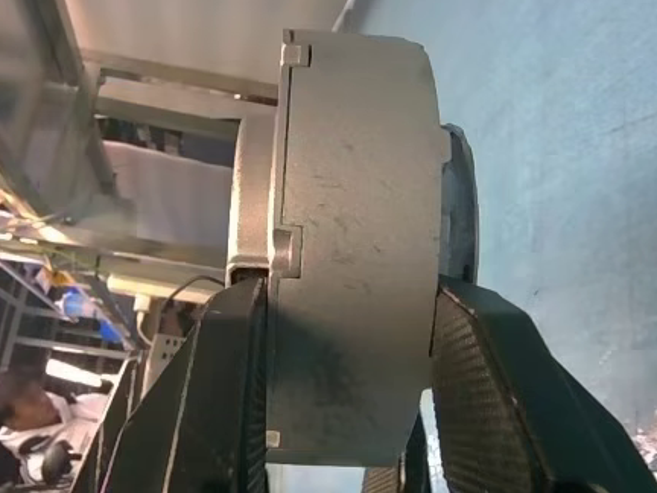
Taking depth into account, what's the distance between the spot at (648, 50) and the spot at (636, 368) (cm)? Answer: roughly 13.8 centimetres
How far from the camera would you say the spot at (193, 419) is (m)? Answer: roughly 0.066 metres
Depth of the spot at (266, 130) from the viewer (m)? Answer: roughly 0.112 metres
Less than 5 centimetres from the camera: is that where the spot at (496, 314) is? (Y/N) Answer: N
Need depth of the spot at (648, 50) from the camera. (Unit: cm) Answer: roughly 27.3 centimetres
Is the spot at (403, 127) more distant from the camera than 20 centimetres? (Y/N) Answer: N
